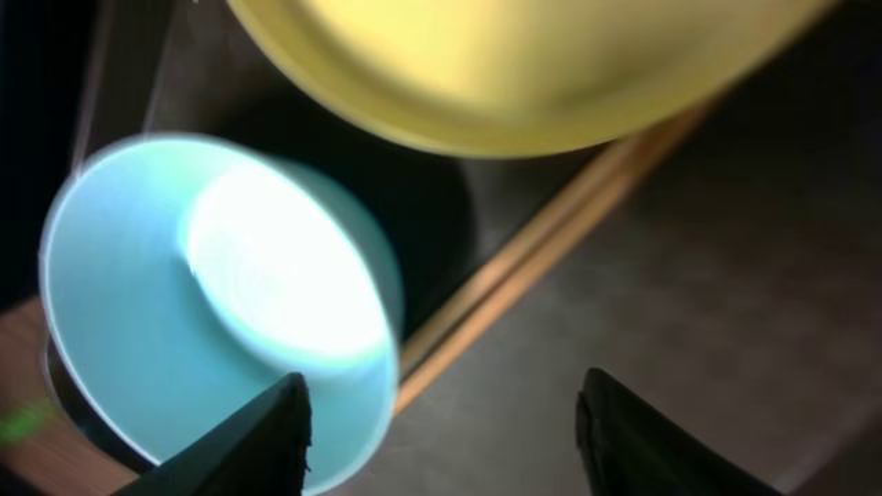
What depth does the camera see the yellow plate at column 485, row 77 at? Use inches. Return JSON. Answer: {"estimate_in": 5.6}
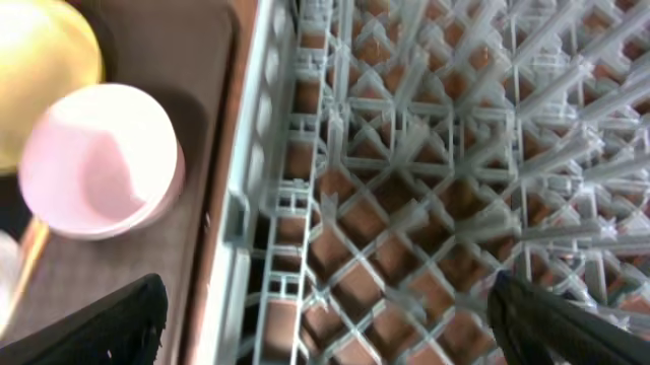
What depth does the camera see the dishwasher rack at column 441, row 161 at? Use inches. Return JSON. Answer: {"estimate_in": 11.0}
